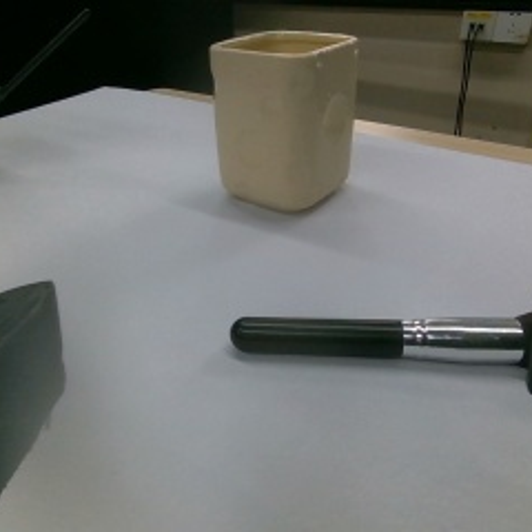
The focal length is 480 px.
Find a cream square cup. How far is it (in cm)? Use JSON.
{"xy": [284, 72], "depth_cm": 28.7}
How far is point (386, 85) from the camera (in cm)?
149.6
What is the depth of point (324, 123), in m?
0.316
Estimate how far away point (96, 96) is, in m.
0.654
